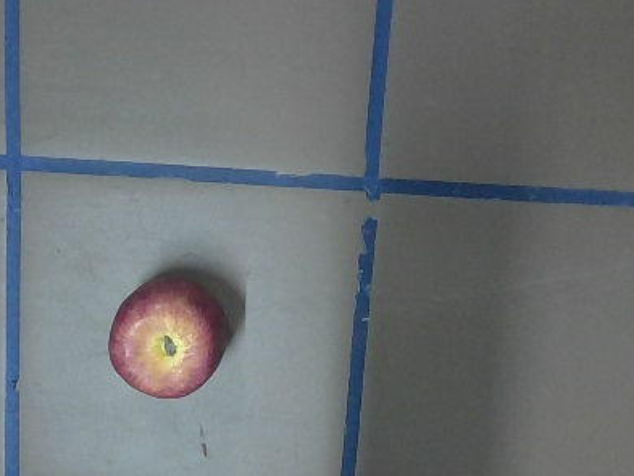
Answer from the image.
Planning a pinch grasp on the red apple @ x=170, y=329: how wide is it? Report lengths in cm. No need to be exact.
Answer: Maybe 7 cm.
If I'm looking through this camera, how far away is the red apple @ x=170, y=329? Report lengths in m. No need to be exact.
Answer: Approximately 0.46 m.
